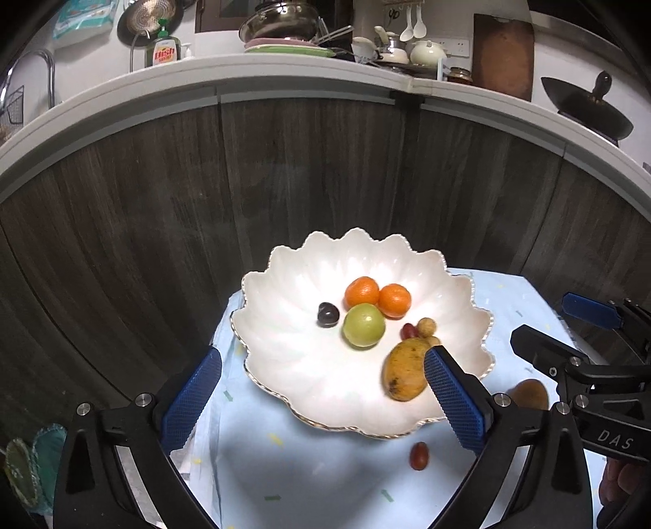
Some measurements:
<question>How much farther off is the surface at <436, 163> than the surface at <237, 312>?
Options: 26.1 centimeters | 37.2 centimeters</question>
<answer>26.1 centimeters</answer>
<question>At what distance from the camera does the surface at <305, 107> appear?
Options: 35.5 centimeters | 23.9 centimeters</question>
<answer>35.5 centimeters</answer>
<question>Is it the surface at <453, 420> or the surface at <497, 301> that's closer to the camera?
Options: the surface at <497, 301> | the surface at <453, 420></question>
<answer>the surface at <453, 420></answer>
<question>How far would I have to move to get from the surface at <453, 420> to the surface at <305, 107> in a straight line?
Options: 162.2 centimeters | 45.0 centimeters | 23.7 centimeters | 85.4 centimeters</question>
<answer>45.0 centimeters</answer>
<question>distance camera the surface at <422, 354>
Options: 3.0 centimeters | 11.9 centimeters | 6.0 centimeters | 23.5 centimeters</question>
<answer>23.5 centimeters</answer>
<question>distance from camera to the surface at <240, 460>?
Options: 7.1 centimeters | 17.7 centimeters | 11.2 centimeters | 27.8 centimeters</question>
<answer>17.7 centimeters</answer>
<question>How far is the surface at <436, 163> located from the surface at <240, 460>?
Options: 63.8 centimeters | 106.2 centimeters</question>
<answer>63.8 centimeters</answer>
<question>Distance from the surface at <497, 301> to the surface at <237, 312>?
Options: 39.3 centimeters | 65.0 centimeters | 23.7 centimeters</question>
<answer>39.3 centimeters</answer>
